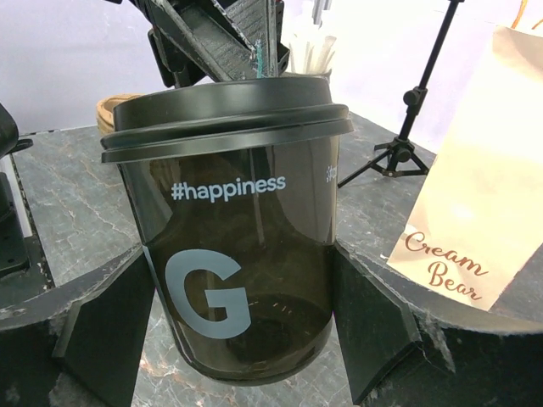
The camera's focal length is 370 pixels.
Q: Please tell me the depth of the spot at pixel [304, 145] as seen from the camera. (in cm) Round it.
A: 10 centimetres
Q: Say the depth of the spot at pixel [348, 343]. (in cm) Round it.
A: 12 centimetres
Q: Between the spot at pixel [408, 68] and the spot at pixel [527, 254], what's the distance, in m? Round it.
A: 0.55 metres
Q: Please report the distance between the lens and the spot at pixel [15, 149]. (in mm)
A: 478 millimetres
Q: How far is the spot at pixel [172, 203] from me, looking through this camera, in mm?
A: 102 millimetres
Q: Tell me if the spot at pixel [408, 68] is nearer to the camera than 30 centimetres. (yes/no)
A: no
